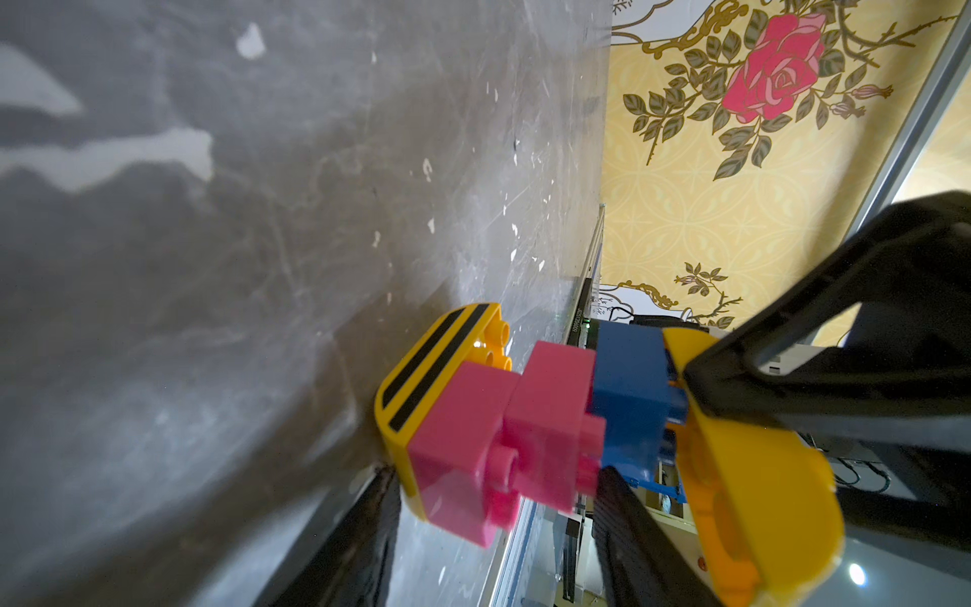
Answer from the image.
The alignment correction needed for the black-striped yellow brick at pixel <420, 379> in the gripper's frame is 1.9 cm left and 2.4 cm up.
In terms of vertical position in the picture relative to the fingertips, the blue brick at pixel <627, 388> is further up.
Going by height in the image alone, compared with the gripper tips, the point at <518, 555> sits lower.
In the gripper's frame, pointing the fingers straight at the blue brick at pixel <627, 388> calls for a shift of 3.7 cm right and 2.6 cm up.
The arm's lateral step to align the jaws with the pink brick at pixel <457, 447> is 0.7 cm left.
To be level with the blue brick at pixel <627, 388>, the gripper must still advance 0.8 cm.
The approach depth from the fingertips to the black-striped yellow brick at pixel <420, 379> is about 1.4 cm.
